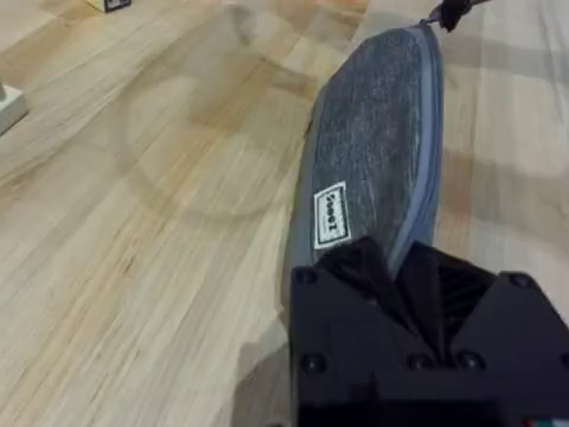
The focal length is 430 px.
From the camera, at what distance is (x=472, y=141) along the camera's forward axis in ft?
1.237

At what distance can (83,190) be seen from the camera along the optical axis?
0.259 m

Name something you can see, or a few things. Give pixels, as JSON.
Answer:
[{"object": "small white label", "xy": [332, 214]}]

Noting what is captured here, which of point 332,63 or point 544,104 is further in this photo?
point 544,104

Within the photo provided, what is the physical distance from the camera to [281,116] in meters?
0.341

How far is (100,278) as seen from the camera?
0.228 meters

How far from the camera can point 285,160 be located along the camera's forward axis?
1.022 ft

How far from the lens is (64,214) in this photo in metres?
0.246

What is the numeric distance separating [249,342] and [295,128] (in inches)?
6.92

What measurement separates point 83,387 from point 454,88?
0.400m

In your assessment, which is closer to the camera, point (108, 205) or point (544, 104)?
point (108, 205)

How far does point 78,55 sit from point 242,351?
262 mm

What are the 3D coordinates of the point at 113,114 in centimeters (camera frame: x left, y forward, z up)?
(12.0, 30.3, 6.9)

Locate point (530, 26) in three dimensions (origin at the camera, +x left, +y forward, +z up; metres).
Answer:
(-0.315, 0.558, 0.239)

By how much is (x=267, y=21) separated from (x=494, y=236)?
0.287 meters

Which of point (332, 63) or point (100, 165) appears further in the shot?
point (332, 63)

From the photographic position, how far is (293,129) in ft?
1.097

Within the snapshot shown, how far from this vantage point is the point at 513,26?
1.793 feet
